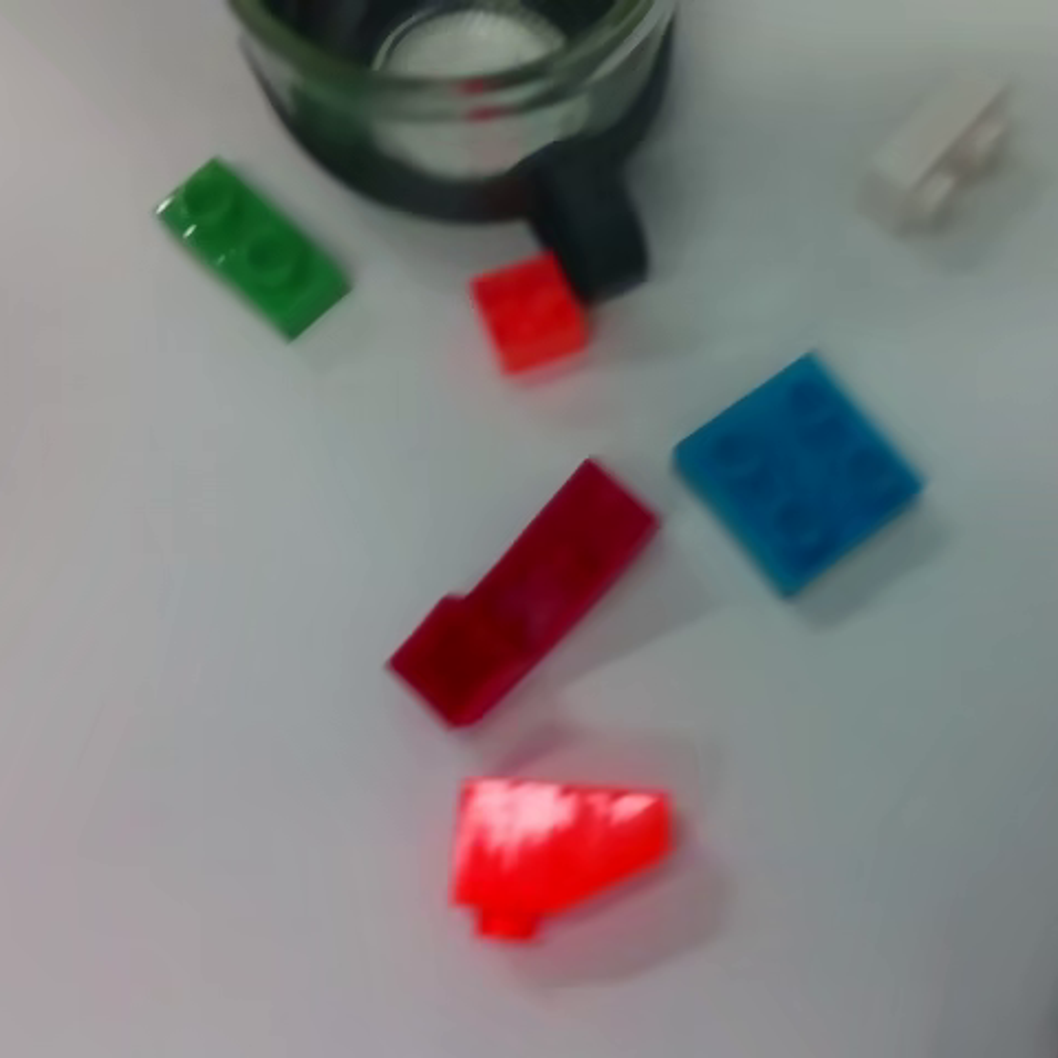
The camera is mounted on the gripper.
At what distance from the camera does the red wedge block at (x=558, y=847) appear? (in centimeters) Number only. 20.5
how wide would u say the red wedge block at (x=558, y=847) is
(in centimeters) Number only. 1.9
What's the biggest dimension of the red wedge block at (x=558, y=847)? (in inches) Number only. 1.1
